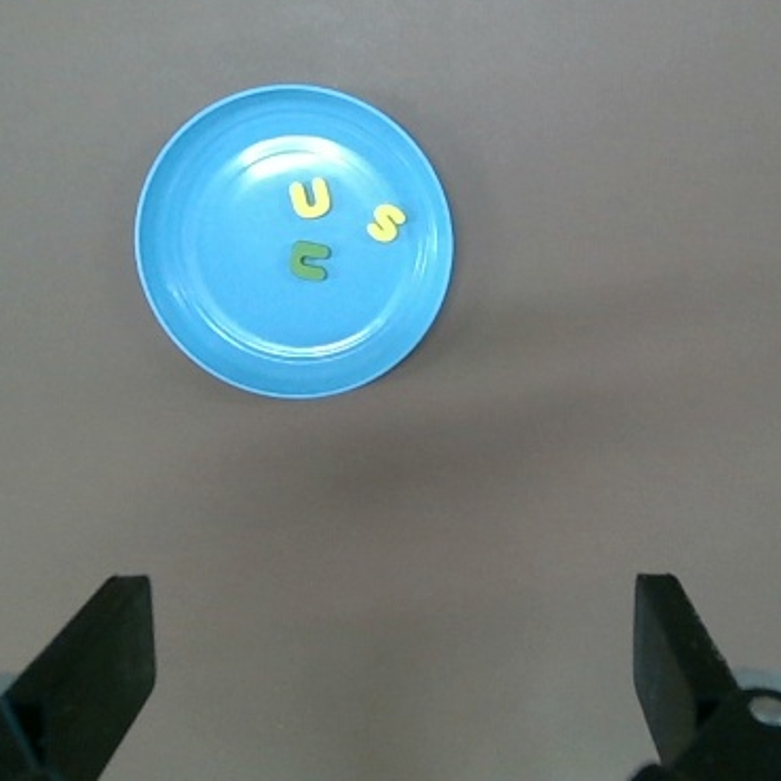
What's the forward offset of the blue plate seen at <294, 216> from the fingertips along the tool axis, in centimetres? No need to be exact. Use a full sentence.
The forward distance from the fingertips along the gripper's axis to the blue plate seen at <294, 216> is 37 centimetres.
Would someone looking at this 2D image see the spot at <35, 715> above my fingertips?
No.
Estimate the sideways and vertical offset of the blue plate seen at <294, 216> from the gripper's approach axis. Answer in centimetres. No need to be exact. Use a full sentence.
To center the blue plate seen at <294, 216> on the tool axis, the gripper moves 9 centimetres to the left and 7 centimetres up.
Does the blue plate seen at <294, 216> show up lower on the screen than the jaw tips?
No.
